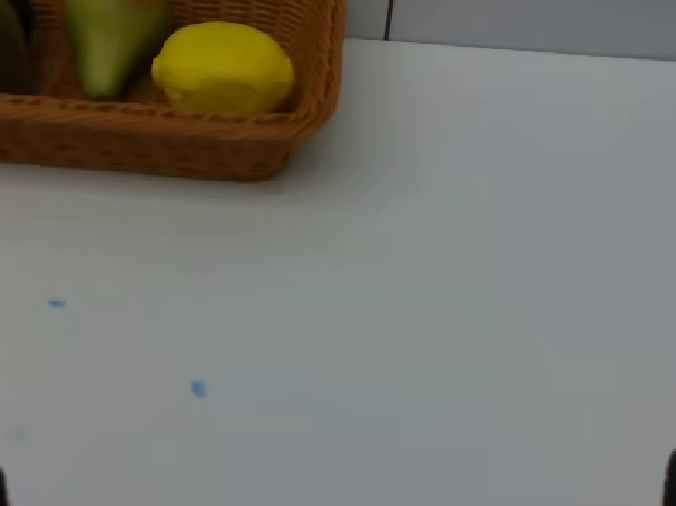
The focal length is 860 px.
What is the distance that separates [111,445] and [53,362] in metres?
0.061

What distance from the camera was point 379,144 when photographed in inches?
23.34

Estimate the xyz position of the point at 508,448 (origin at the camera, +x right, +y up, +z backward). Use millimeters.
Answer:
(86, -99, -436)

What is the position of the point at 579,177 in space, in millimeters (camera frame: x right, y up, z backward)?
(161, 50, -586)

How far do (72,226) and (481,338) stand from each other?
249 millimetres

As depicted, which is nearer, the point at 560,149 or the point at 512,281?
the point at 512,281

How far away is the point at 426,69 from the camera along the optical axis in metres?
0.657

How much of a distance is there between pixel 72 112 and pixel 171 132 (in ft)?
0.183

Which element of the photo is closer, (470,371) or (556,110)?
(470,371)

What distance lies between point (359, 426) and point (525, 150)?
0.257 metres

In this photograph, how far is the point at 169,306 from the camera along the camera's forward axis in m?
0.480

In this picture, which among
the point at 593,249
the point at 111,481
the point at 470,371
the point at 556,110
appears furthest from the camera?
the point at 556,110

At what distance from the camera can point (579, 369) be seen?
1.556 feet

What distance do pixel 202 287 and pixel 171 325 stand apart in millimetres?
32

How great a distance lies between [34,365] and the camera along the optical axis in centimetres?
44.5

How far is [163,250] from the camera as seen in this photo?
509 mm

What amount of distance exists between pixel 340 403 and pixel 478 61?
0.335 meters

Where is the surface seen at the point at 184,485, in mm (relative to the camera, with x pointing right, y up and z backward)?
(-73, -111, -406)

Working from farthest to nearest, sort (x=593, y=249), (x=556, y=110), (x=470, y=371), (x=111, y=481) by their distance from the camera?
(x=556, y=110) → (x=593, y=249) → (x=470, y=371) → (x=111, y=481)

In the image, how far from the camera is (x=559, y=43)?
679 millimetres

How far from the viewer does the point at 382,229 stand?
53.7cm

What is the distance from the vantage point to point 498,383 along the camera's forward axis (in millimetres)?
463
